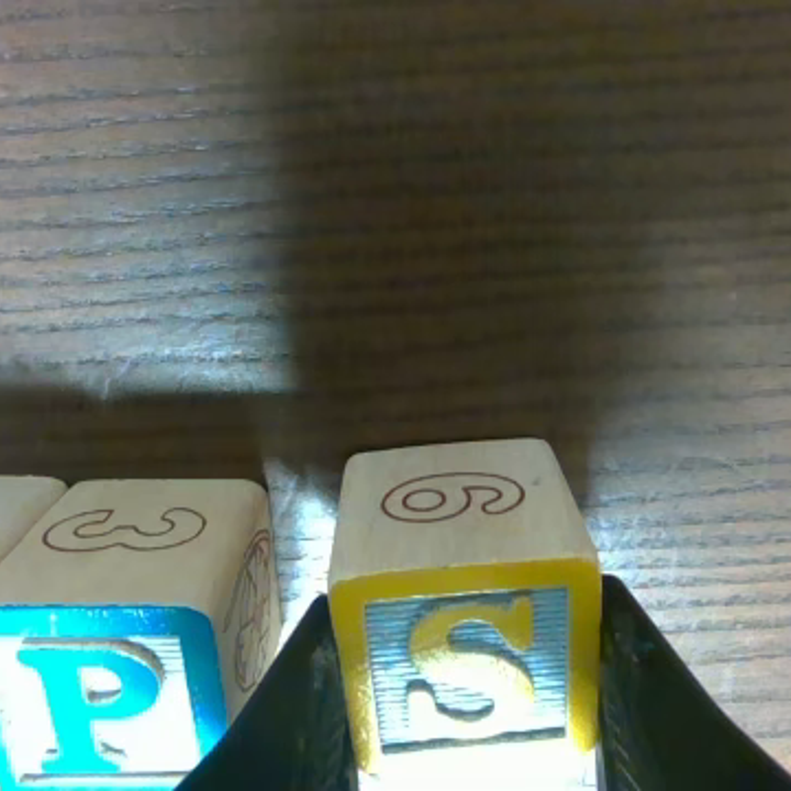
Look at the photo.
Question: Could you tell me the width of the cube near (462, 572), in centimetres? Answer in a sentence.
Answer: The width of the cube near (462, 572) is 2.9 cm.

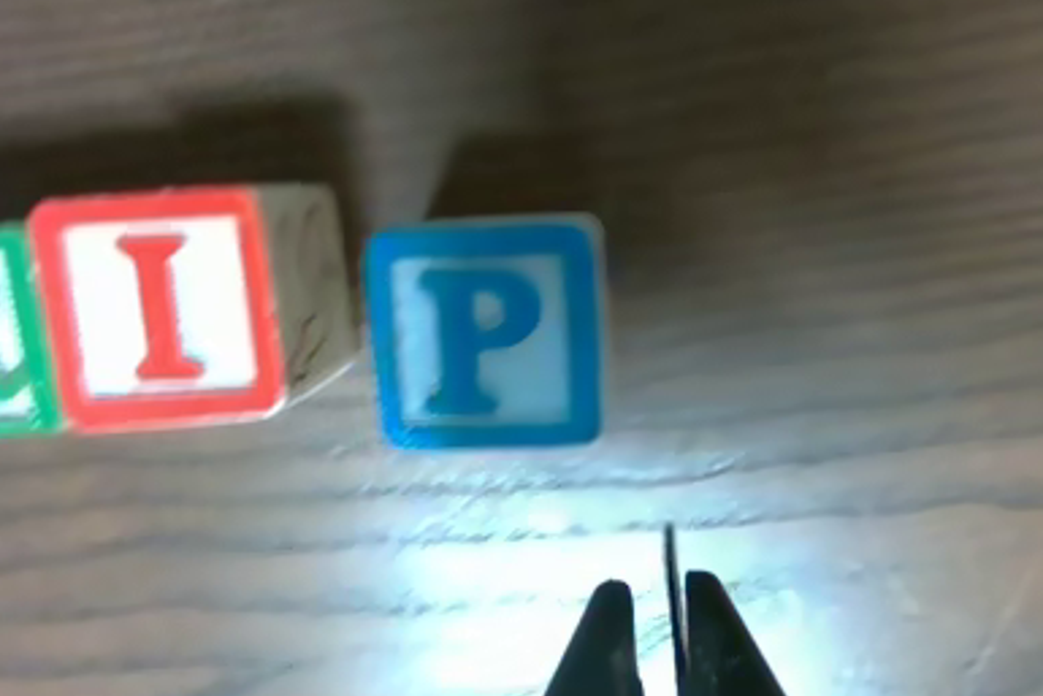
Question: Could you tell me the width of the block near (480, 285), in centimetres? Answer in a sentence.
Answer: The width of the block near (480, 285) is 3.0 cm.

